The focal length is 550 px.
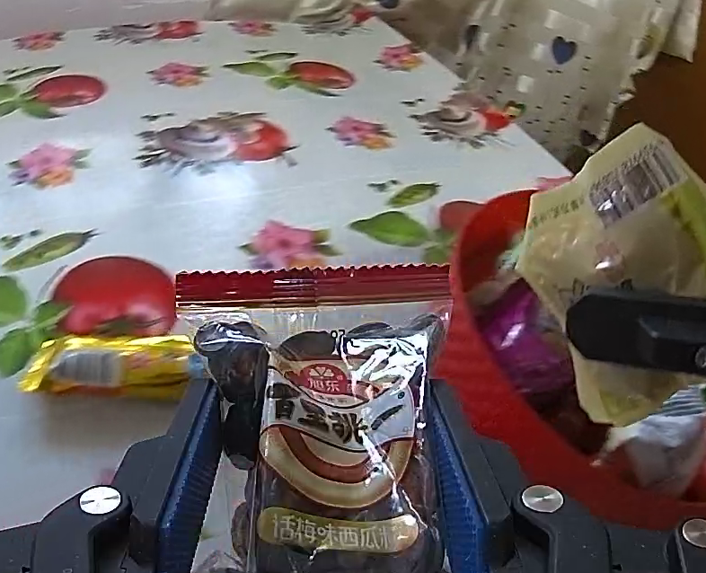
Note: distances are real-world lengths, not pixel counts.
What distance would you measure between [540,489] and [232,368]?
0.217 feet

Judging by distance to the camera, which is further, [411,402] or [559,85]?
[559,85]

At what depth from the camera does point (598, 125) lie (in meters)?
0.946

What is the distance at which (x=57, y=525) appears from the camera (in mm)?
67

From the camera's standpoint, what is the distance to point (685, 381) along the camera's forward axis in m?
0.134

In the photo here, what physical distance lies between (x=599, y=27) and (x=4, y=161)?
873 millimetres

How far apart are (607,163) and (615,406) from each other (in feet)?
0.230

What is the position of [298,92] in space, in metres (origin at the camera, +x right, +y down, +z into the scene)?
(-0.048, -0.174, 0.474)

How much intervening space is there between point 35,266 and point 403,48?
46.4cm

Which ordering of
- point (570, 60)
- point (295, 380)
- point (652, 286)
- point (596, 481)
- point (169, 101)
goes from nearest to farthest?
point (295, 380) < point (652, 286) < point (596, 481) < point (169, 101) < point (570, 60)

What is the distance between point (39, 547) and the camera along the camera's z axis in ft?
0.205

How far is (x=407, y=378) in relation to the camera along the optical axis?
4.63 inches

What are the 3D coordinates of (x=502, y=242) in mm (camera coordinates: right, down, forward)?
(86, -25, 310)

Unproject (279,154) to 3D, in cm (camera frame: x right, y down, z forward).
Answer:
(-5.3, -9.6, 39.1)

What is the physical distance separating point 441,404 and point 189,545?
2.17 inches

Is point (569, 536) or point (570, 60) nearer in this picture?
point (569, 536)

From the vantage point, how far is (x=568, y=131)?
949 millimetres

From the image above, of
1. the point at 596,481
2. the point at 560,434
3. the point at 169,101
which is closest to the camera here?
the point at 596,481

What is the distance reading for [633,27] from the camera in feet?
2.607

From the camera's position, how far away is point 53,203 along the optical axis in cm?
29.6

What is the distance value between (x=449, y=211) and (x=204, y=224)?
0.562 ft

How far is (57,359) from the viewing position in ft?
0.672

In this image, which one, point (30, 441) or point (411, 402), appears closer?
point (411, 402)
